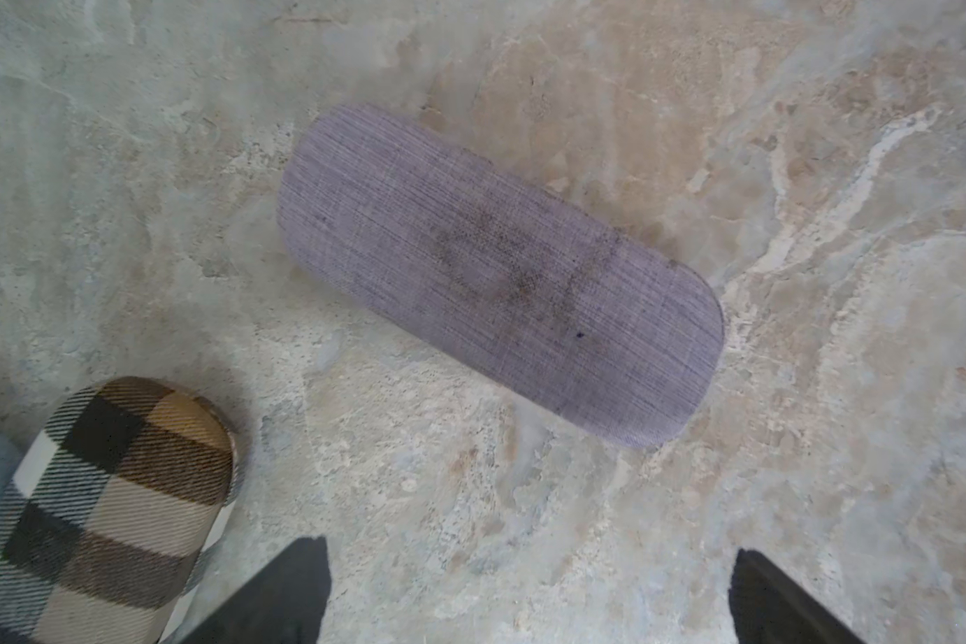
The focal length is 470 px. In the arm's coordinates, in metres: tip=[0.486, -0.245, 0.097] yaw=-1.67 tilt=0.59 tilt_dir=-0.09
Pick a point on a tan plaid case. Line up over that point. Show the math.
Tan plaid case: pixel (75, 587)
Spot straight below the gripper: (536, 459)
Offset right in the picture ≈ -0.139 m
Offset up in the picture ≈ -0.029 m
Picture right, in the arm's axes = (cos(yaw), sin(yaw)) = (cos(-1.67), sin(-1.67)) = (-0.099, -0.995)
Picture up, in the arm's axes = (-sin(yaw), cos(yaw)) = (0.995, -0.099)
Move = offset right * picture right + offset up * picture up = -0.139 * (-0.099, -0.995) + (-0.029) * (0.995, -0.099) = (-0.015, 0.141) m
Goal = tip + move = (0.486, -0.245) + (-0.015, 0.141) = (0.471, -0.104) m
Length of the move = sqrt((-0.015)^2 + 0.141^2) = 0.142 m
Lined up before moving (within 0.02 m)? 0.142 >= 0.02, so no
